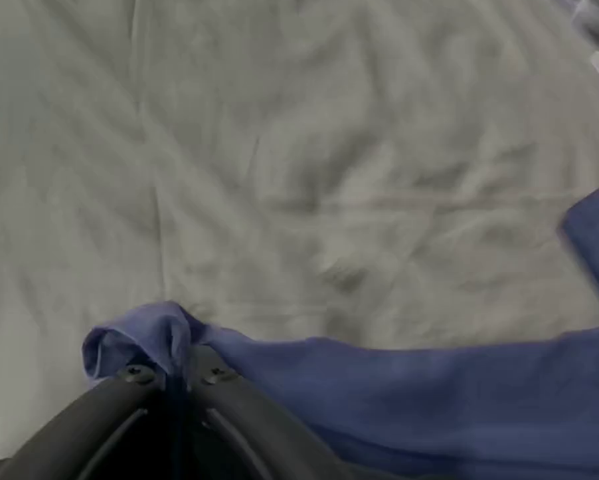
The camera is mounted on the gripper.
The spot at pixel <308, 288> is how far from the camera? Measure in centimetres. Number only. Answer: 15.1
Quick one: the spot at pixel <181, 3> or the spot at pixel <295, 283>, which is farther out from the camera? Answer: spot at pixel <181, 3>
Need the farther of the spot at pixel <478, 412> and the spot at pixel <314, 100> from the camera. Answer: spot at pixel <314, 100>
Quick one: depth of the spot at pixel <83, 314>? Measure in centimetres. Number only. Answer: 11.5
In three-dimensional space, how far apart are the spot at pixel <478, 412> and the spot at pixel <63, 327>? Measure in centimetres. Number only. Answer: 16.4
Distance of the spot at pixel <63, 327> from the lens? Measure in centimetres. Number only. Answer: 11.1
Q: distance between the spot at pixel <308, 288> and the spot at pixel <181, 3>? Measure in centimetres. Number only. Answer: 19.9
